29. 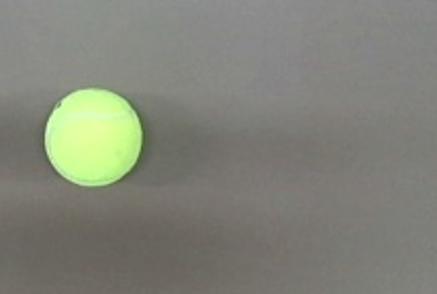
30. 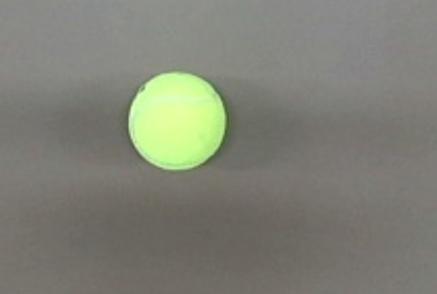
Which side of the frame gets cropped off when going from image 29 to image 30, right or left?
Right
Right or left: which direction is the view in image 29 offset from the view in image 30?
Right
